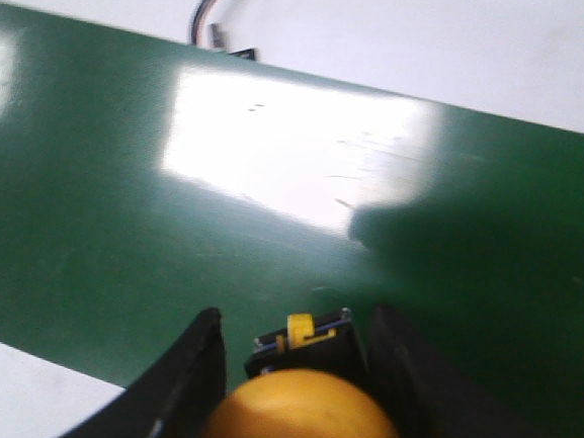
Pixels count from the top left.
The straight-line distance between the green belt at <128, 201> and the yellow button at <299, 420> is 15.6 cm.
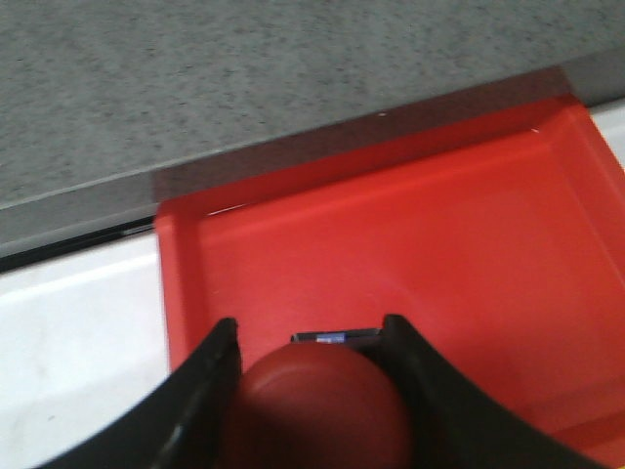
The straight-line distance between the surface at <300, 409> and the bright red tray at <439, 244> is 29.2 cm.
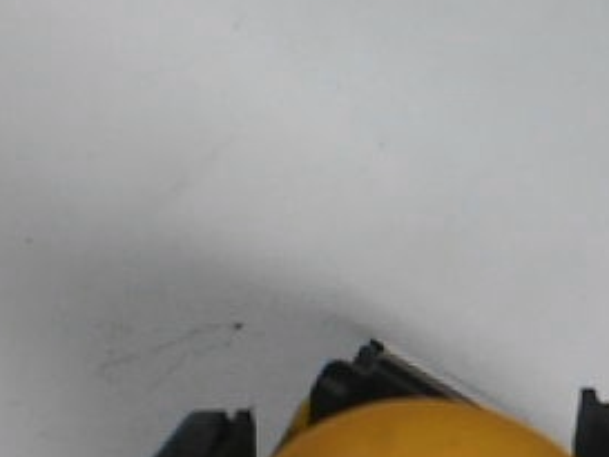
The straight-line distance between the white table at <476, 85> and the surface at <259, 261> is 5.1 cm.
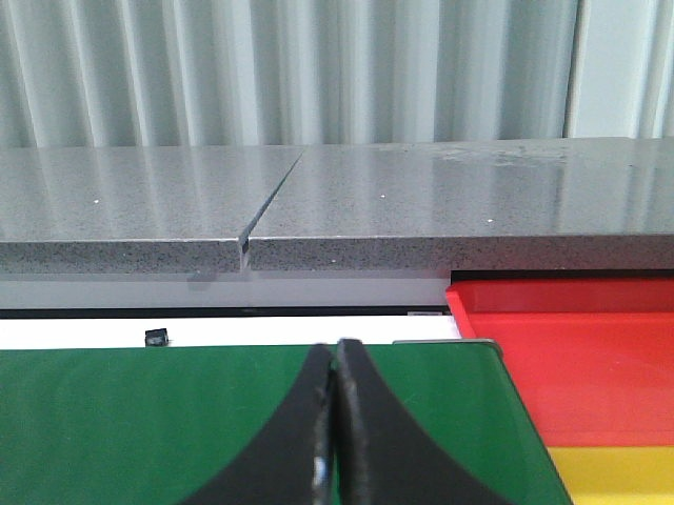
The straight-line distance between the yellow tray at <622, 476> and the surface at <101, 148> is 109.7 cm.
